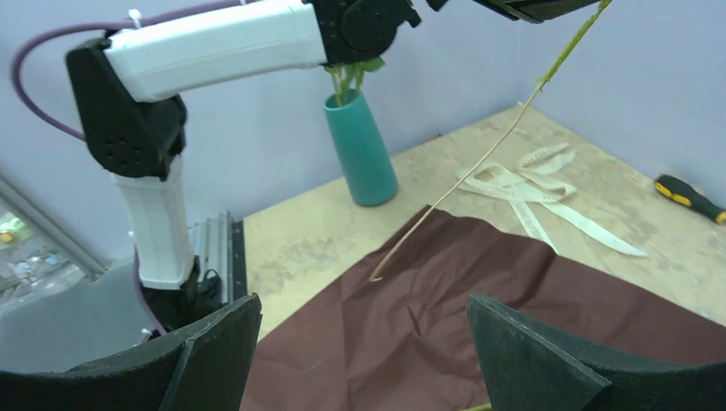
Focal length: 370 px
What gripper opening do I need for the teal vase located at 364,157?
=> 8 cm
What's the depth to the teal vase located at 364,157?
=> 67 cm
